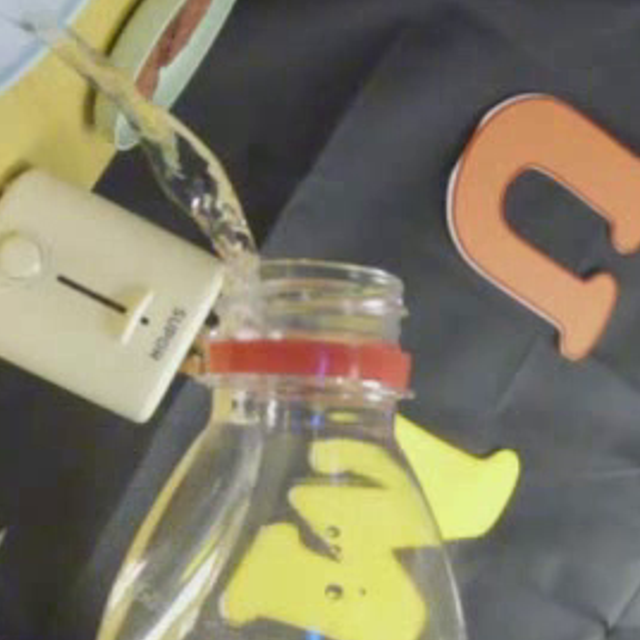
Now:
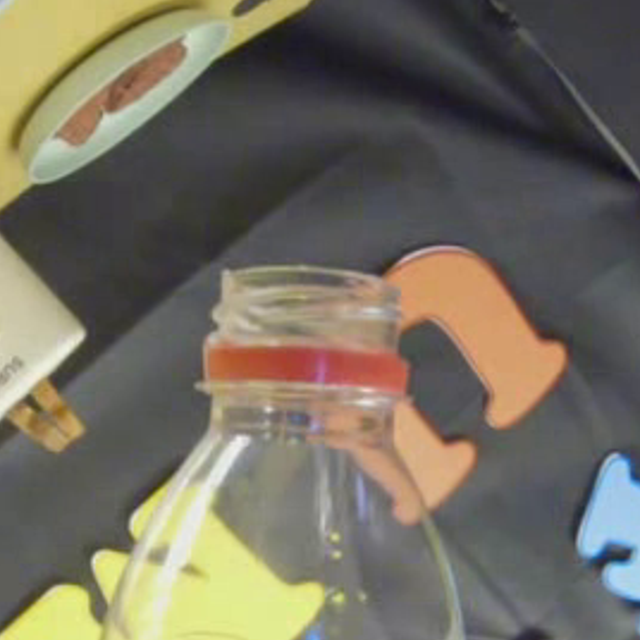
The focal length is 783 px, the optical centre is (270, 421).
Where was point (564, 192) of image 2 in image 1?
[607, 16]
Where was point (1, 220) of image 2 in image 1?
[105, 192]
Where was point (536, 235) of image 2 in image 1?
[597, 63]
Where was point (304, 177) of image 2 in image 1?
[355, 70]
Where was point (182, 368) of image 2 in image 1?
hidden
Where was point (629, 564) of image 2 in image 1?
out of view
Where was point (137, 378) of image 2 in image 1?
hidden
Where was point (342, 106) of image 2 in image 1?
out of view
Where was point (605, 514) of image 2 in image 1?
out of view
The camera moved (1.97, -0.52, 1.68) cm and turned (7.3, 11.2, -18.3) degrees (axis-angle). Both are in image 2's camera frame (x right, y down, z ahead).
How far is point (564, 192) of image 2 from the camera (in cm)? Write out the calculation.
Match in image 1: (607, 16)
Lens distortion: too large to triangulate
Depth by eye ≈ 100.1 cm
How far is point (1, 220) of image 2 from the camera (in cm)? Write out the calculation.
Match in image 1: (105, 192)
Lens distortion: too large to triangulate
Depth by eye ≈ 74.2 cm
